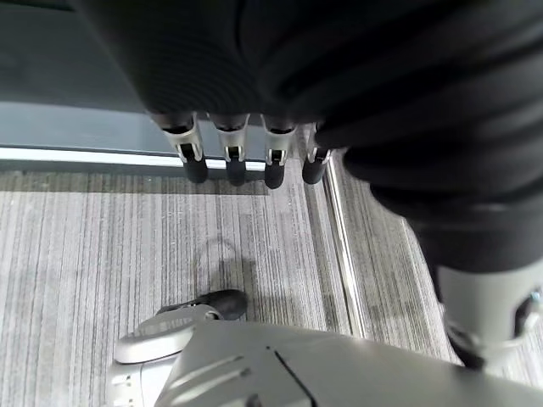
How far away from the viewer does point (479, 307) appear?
7.3 cm

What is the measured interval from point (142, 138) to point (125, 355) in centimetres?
34.7

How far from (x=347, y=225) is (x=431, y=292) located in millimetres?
286

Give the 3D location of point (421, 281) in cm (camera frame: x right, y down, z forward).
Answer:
(37.9, 16.5, 69.8)

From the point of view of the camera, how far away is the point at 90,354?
1.609 ft

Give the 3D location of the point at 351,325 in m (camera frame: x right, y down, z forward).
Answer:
(0.177, 0.251, 0.627)

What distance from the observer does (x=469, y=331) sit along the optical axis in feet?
0.266

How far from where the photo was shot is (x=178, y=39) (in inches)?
2.48

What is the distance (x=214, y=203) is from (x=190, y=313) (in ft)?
1.132

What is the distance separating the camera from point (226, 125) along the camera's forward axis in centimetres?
12.7

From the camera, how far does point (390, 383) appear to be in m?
0.092

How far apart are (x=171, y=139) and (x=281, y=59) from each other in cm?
9.6

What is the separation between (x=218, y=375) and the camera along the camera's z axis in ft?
0.412

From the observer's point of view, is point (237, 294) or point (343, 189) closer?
point (237, 294)

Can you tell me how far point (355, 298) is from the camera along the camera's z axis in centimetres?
64.2

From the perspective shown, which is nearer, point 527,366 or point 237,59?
point 237,59

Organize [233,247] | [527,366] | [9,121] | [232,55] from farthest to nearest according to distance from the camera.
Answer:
[527,366], [233,247], [9,121], [232,55]

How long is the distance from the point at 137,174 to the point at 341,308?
55.4cm

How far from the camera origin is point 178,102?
0.084 metres

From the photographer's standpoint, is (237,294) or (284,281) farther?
(284,281)

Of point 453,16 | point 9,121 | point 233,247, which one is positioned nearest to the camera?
point 453,16

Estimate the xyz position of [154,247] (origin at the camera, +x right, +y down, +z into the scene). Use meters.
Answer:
(-0.256, 0.059, 0.558)
